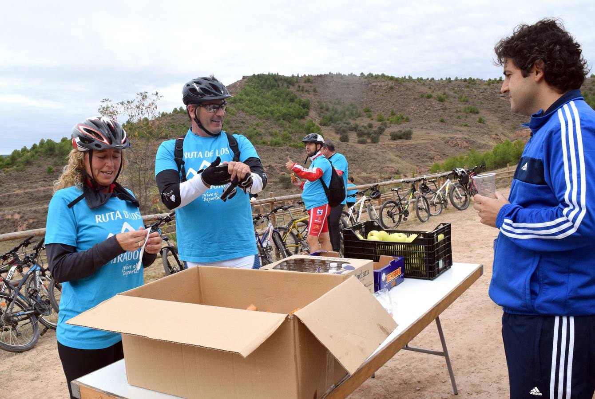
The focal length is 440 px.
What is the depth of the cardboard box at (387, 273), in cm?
251.4
